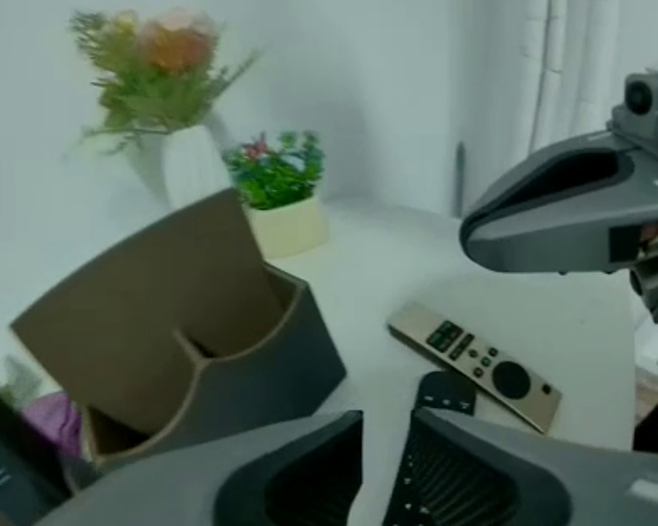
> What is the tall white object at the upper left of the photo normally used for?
Holding flowers
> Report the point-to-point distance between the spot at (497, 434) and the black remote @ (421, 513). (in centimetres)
9.6 centimeters
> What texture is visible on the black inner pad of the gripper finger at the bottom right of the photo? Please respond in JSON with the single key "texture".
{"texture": "ridged"}
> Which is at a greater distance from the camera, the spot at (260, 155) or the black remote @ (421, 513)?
the spot at (260, 155)
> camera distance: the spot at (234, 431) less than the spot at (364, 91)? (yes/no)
yes
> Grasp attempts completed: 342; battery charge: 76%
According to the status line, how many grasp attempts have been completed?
342 grasp attempts
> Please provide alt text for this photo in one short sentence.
Robotic grippers are positioned over a white table holding remote controls, a divided organiser and potted plants.
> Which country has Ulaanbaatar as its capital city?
Mongolia
